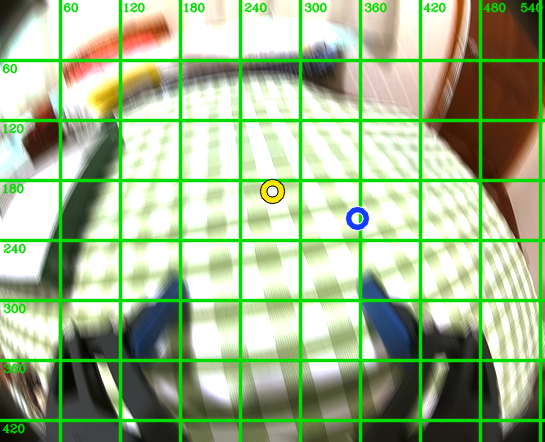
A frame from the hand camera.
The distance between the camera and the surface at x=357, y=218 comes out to 6 inches.
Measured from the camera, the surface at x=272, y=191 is 6 inches away.
